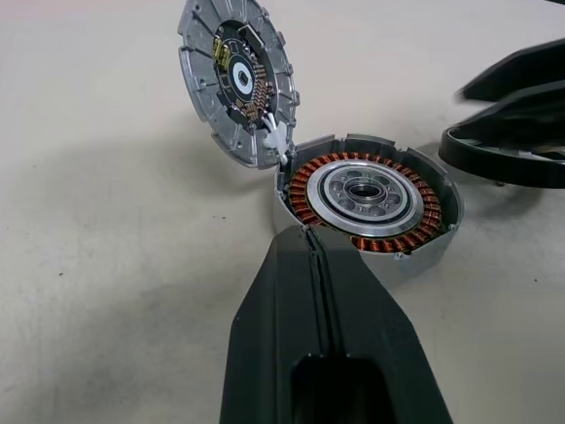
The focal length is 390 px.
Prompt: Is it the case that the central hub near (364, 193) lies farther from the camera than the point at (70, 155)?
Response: no

